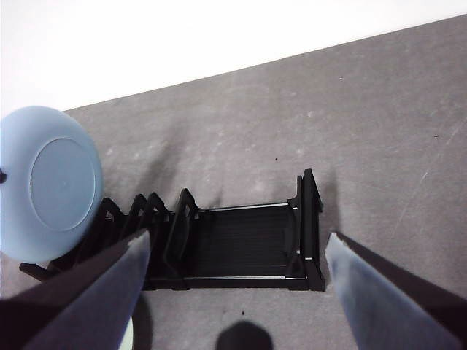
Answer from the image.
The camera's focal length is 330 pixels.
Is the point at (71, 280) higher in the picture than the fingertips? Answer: No.
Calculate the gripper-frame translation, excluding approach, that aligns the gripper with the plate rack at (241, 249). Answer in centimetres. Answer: 0.3 centimeters right and 17.9 centimeters down.
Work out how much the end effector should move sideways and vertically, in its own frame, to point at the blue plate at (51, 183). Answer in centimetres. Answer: It's 21.3 centimeters left and 7.3 centimeters down.
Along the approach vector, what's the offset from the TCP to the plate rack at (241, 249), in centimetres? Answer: Still 25.6 centimeters.
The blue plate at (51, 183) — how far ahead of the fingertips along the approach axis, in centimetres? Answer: 23.1 centimeters forward.
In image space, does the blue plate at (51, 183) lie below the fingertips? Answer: No.
